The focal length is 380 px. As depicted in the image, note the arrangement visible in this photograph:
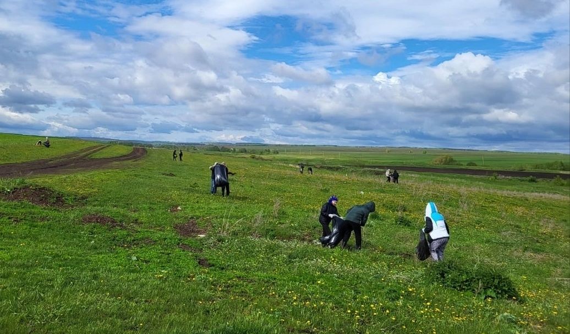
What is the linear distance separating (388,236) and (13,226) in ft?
52.0

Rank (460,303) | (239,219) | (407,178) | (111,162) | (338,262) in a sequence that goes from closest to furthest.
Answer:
(460,303)
(338,262)
(239,219)
(111,162)
(407,178)

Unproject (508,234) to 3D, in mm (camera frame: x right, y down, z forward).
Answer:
(13477, 4045, 22609)

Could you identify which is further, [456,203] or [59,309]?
[456,203]

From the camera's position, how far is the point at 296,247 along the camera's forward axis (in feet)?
46.9

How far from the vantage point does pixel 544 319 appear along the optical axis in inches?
320

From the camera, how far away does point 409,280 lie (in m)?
11.1

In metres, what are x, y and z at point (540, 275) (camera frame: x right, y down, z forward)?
(9.56, 4.08, 14.06)

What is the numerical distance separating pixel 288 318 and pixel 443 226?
7.86 meters

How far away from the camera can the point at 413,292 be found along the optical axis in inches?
390

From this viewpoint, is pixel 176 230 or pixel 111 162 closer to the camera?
pixel 176 230

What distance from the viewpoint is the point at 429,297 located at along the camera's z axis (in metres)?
9.69

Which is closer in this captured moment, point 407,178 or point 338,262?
point 338,262

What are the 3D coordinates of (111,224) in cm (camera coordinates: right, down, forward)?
(-731, 242, 1585)

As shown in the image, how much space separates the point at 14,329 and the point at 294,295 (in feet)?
17.9

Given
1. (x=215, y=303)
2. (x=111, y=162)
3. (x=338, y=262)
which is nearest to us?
(x=215, y=303)

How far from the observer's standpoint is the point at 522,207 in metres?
35.2

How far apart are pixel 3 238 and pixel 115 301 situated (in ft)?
22.2

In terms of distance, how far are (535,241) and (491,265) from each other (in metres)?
9.40

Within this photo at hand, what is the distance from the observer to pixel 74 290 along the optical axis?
7.76 m

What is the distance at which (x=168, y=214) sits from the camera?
62.7 feet

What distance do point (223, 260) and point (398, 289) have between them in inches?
211

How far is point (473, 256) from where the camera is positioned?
15969 mm
